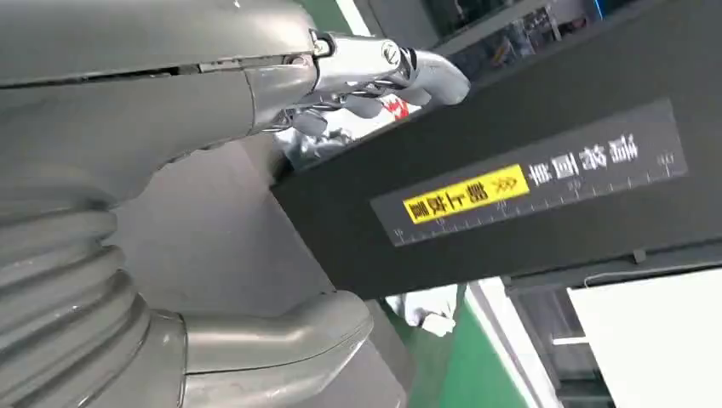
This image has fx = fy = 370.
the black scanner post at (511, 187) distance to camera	23.7 cm
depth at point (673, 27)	17.1 cm
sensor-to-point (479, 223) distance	25.9 cm
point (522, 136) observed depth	22.1 cm
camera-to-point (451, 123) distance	23.6 cm
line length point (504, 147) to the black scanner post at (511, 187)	2.7 cm
